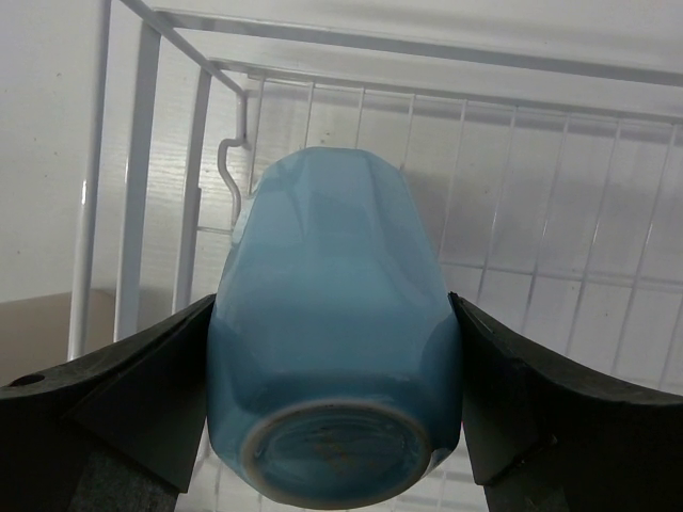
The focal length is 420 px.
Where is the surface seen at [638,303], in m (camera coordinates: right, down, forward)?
(0.182, 0.031, 0.261)

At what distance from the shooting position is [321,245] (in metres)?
0.113

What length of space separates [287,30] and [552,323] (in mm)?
228

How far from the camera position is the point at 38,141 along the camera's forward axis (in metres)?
0.265

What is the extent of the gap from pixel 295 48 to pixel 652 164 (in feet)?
0.741

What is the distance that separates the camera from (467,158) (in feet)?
0.833

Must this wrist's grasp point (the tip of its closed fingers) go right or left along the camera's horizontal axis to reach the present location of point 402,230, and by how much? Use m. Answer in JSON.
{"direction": "right", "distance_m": 0.022}

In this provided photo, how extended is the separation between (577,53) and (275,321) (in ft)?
0.805

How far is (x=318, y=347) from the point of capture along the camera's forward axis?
92 mm

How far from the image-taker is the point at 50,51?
0.257 m

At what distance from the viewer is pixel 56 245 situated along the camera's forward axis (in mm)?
275

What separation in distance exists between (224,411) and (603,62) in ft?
0.892

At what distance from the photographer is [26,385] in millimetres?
73

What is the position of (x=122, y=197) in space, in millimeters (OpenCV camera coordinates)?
(-147, -36, 268)

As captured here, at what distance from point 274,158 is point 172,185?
0.224 feet

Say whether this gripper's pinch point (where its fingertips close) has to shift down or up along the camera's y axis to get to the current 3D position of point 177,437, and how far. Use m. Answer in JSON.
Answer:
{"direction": "down", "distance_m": 0.030}

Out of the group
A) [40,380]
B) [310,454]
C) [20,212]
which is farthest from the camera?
[20,212]

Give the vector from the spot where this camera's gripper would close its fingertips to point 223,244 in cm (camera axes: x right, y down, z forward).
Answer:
(-7.6, -2.4, 12.0)

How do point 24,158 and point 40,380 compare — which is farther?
point 24,158

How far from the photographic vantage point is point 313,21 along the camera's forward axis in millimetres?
244

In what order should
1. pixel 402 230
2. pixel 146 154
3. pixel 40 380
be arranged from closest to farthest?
pixel 40 380 < pixel 402 230 < pixel 146 154

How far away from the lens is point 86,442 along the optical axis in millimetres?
73

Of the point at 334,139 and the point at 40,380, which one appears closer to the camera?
the point at 40,380

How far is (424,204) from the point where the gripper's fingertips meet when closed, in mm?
131

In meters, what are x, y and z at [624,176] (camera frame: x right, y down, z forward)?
(0.166, -0.047, 0.251)

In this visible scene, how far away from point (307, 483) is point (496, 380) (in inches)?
2.14
